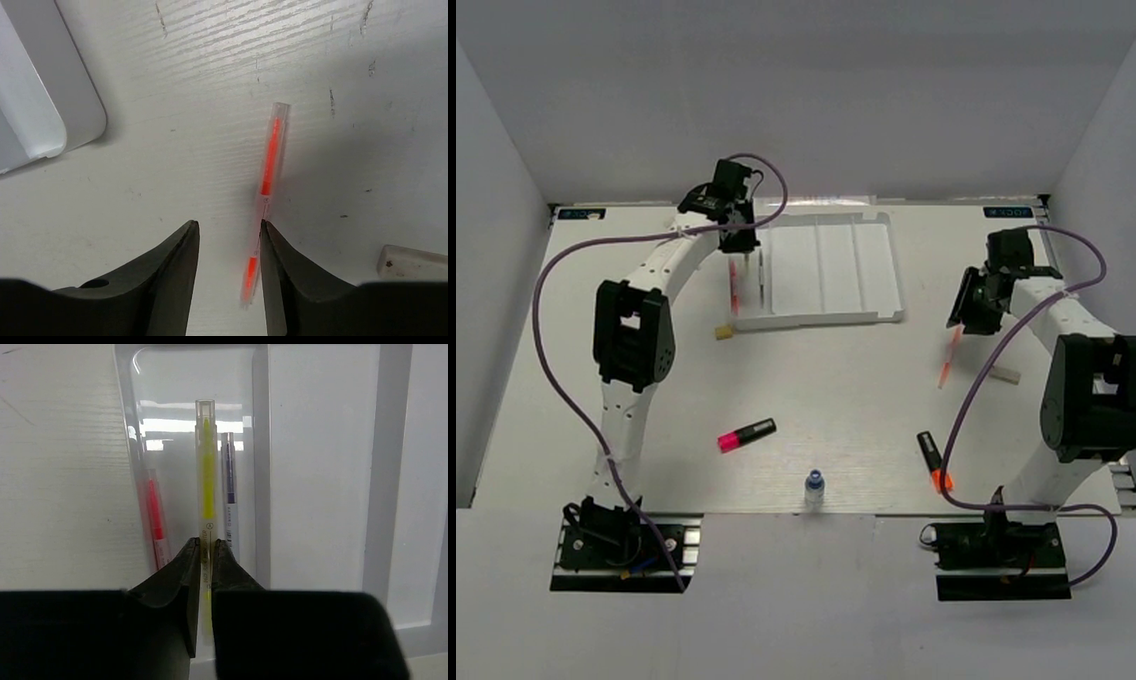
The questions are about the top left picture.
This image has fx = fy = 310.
In order to align with the beige eraser at pixel [432, 265], should the arm translate left or right? right
I want to know the distance between the gripper fingertips and the orange pen at pixel [265, 174]. about 5.5 cm
What is the depth value of the beige eraser at pixel [432, 265]? about 17.9 cm
